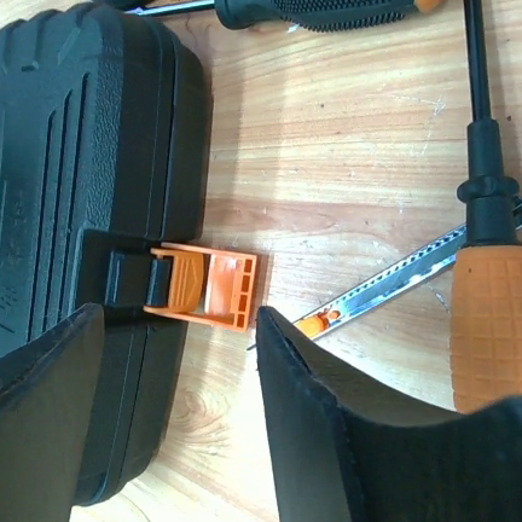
Input: Stitching this image onto the right end of a panorama, would the orange-handled screwdriver @ (498, 343) sit nearer the stitch line than the far edge?
Output: no
Input: Dragging the mouse pointer from the orange-handled screwdriver @ (498, 343) to the orange latch @ (227, 307) in this image, which way would it move, left or right?
Output: left
Input: Suppose the orange-handled screwdriver @ (498, 343) and the orange latch @ (227, 307) were aligned directly in front of the lens, one behind the other. Which would hide the other, the orange-handled screwdriver @ (498, 343) or the orange latch @ (227, 307)?
Output: the orange-handled screwdriver
Input: If a scanner read this picture from top to bottom, which of the orange-handled screwdriver @ (498, 343) or the black-handled screwdriver @ (324, 0) would get scanned first?
Output: the black-handled screwdriver
Input: In image coordinates where x increases rightward, what sign, negative or positive, does the horizontal displacement from the black-handled screwdriver @ (324, 0) to the orange latch @ (227, 307) have?
Output: negative
Input: If a waterline drawn on the image rose steadily from its bottom edge, which of the black-handled screwdriver @ (324, 0) or the orange-handled screwdriver @ (498, 343) would it reach first?
Output: the orange-handled screwdriver
